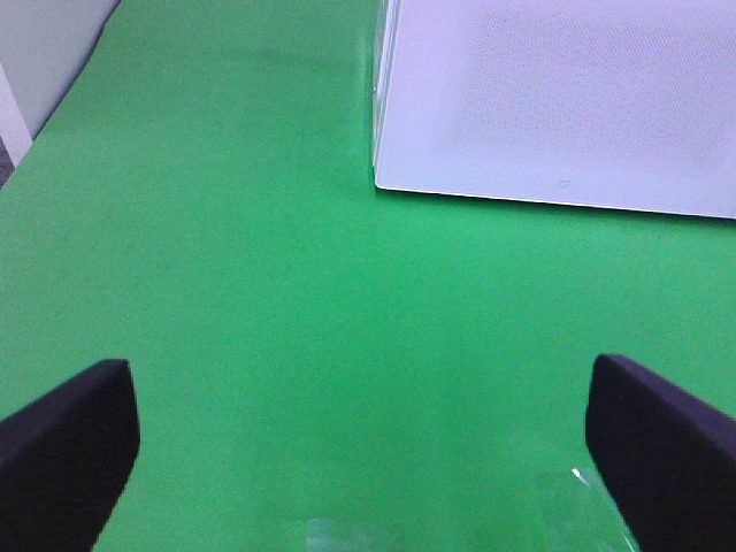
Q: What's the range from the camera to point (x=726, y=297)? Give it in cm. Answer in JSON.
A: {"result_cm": 47}
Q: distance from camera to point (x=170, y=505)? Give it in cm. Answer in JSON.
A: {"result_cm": 34}
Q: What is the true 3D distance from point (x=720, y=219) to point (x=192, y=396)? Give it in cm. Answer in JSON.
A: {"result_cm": 48}
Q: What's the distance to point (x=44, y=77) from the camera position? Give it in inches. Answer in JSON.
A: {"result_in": 23}
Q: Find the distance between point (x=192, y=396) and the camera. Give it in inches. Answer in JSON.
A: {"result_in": 15}
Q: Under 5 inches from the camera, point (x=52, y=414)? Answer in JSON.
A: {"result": true}
